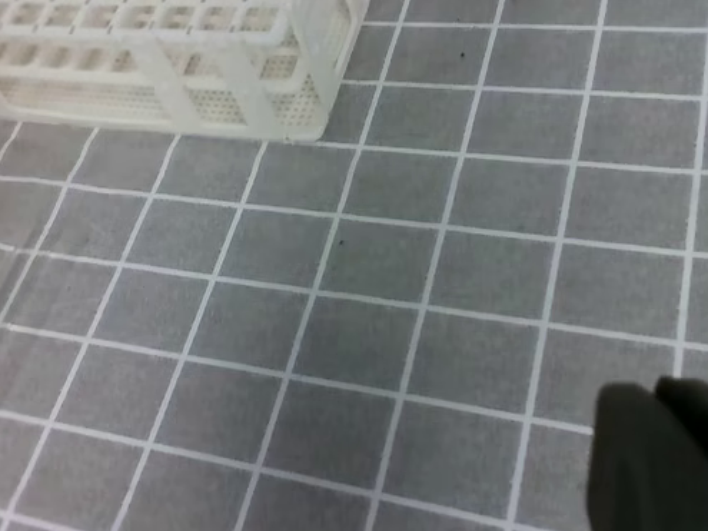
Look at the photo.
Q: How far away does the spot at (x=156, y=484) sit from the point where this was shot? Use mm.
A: It's about 332 mm away.
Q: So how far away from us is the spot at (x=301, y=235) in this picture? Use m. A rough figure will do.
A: Depth: 0.38 m.
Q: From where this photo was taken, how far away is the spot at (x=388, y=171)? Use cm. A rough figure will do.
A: 39 cm from the camera.
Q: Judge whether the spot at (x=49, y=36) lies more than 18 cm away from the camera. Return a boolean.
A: true
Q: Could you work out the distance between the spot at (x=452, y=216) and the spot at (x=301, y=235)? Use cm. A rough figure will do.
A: ~7 cm
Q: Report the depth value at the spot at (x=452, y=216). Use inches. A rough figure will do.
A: Roughly 14 in.
